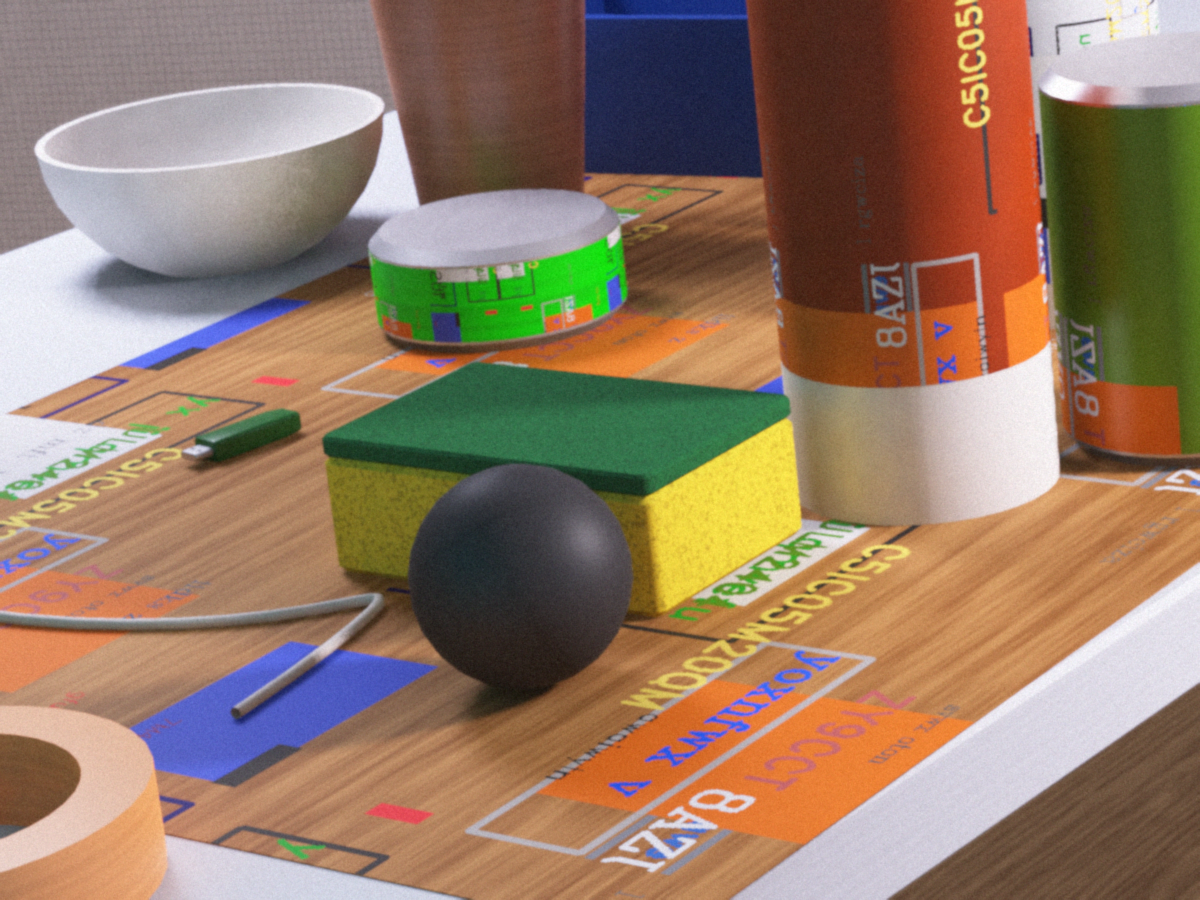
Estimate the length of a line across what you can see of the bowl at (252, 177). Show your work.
Physical span ≈ 11.6 cm
Endpoints: (58, 205), (377, 160)
Span in pixels = sqrt((377 - 58)^2 + (205 - 160)^2) = 322 px
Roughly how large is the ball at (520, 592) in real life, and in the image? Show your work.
Physical span ≈ 5.6 cm
Endpoints: (520, 464), (520, 688)
Span in pixels = 688 - 464 = 224 px
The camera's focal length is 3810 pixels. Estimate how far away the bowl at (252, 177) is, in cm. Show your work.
Distance = focal length * physical span / span in pixels = 3810 * 11.6 / 322 = 137.3 cm
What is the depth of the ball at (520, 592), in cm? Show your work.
Distance = focal length * physical span / span in pixels = 3810 * 5.6 / 224 = 95.2 cm
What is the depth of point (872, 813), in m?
0.882
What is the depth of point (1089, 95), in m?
1.049
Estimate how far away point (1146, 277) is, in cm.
105.5
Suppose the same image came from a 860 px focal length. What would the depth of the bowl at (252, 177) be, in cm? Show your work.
Distance = focal length * physical span / span in pixels = 860 * 11.6 / 322 = 31.0 cm
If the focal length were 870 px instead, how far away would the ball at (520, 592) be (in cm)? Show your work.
Distance = focal length * physical span / span in pixels = 870 * 5.6 / 224 = 21.8 cm
